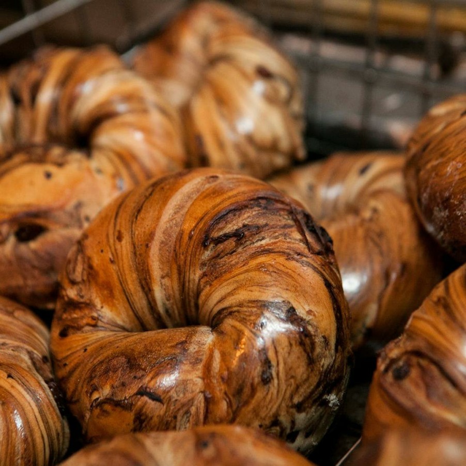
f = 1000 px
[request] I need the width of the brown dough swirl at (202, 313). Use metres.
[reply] About 0.103 metres, judging by the image.
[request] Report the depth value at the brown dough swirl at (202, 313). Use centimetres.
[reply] Its depth is about 36.2 centimetres.
